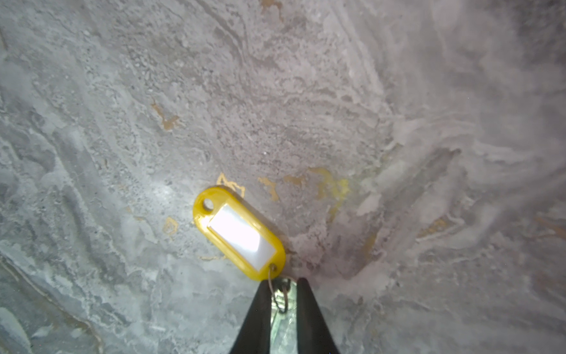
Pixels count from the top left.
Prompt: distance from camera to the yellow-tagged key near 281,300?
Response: About 10.6cm

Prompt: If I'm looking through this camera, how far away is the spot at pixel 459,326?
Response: About 9.8cm

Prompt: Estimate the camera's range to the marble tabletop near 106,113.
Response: About 9.9cm

